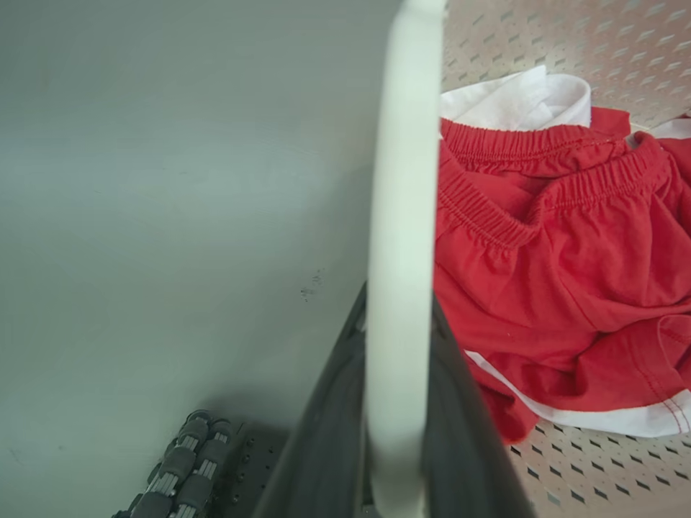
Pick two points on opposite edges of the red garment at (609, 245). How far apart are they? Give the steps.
Actual size ≈ 18.8 cm
Edge pixels: (603, 431), (614, 109)
Size in pixels = √((614 - 603)² + (431 - 109)²) = 322 px
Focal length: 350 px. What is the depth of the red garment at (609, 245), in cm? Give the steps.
Depth = focal length · actual size / size in pixels = 350 · 18.8 / 322 = 20.4 cm
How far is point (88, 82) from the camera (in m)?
0.18
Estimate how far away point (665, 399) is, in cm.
19.7
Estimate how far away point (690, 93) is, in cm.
19.4
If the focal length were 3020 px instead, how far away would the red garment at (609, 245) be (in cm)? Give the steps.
Depth = focal length · actual size / size in pixels = 3020 · 18.8 / 322 = 176.3 cm
